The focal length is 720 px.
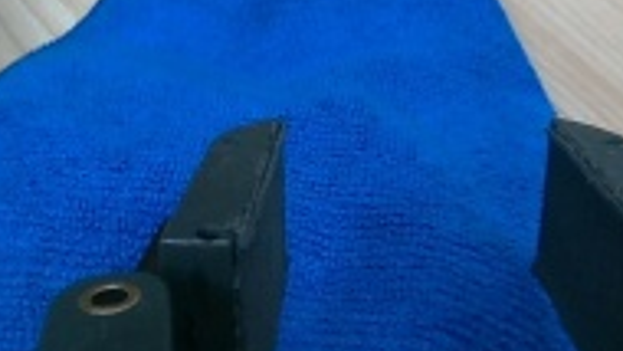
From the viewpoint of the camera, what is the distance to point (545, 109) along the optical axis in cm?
18.2

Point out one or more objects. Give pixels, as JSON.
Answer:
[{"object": "cloth", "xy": [316, 116]}]

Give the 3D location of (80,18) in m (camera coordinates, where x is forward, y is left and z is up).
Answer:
(0.216, 0.069, 0.048)

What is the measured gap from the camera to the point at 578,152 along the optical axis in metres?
0.090

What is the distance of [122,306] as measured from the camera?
6.8 centimetres

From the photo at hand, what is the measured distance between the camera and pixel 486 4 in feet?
0.660

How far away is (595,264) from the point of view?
3.26 inches

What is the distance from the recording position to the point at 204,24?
0.207 metres

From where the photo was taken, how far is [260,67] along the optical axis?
0.195 metres

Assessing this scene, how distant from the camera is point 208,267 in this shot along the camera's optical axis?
7.2cm

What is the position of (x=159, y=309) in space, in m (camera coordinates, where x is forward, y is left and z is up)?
(0.066, 0.014, -0.012)
